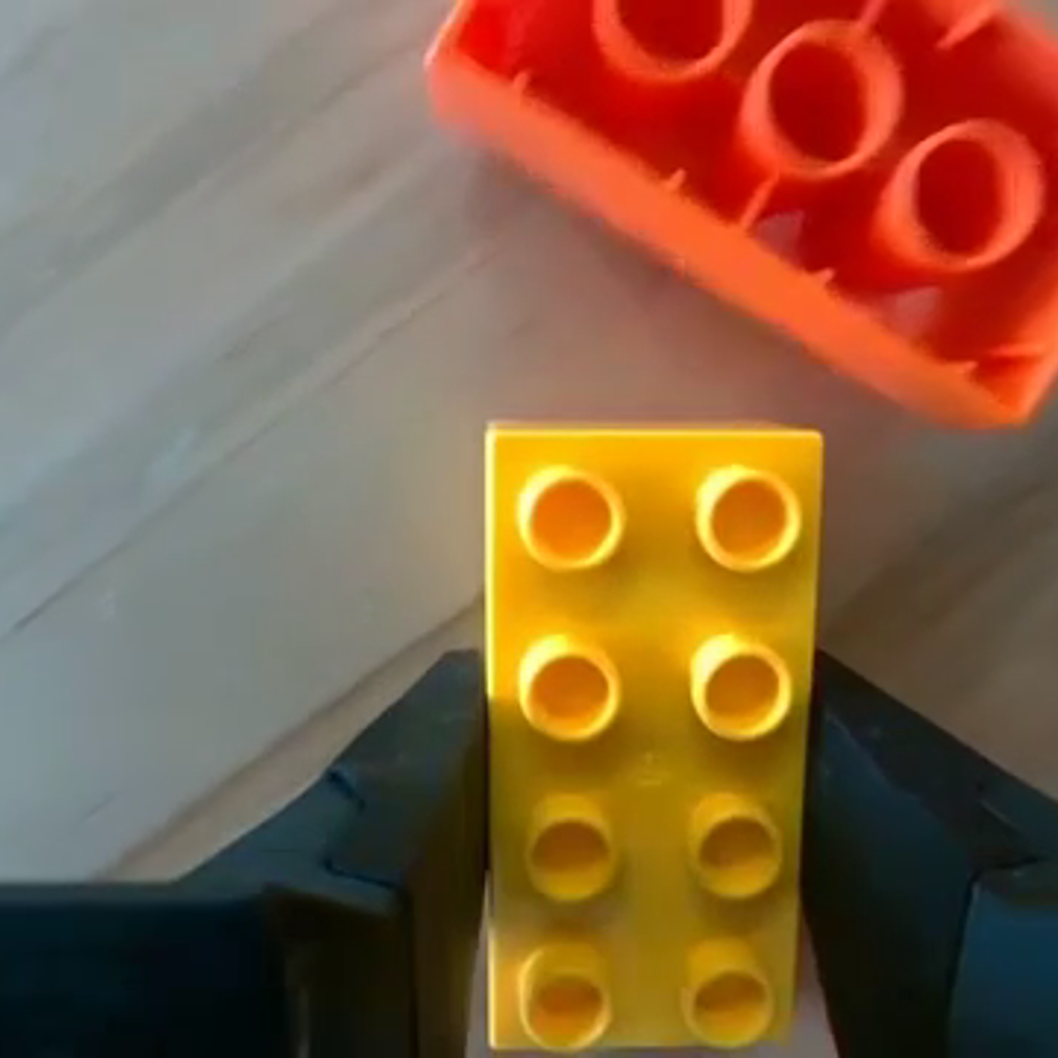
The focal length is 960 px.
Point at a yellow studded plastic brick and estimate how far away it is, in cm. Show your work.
Location: (650, 524)
Edge pixels: (492, 739), (803, 739)
Apparent span = 803 - 492 = 311 px
Real span ~ 2.9 cm
Distance = focal length * real span / apparent span = 960 * 2.9 / 311 = 9.0 cm
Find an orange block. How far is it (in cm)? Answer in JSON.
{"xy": [874, 160], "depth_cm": 8.9}
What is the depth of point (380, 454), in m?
0.109
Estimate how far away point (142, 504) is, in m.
0.107
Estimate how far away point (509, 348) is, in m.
0.108
